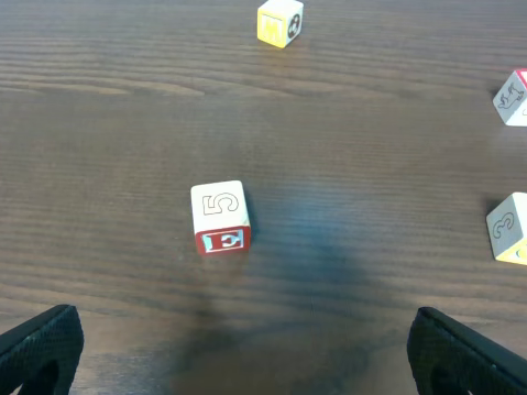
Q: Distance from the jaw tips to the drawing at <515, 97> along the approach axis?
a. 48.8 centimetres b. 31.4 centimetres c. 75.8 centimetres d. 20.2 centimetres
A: d
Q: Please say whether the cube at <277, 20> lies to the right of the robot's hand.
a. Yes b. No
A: a
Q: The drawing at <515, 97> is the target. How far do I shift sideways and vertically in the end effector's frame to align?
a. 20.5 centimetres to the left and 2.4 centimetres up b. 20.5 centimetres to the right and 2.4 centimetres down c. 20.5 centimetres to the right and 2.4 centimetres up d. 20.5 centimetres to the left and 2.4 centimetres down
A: c
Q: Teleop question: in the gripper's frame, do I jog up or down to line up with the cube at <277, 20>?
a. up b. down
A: a
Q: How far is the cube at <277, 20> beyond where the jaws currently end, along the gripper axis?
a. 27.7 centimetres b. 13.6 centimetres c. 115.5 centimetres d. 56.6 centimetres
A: a
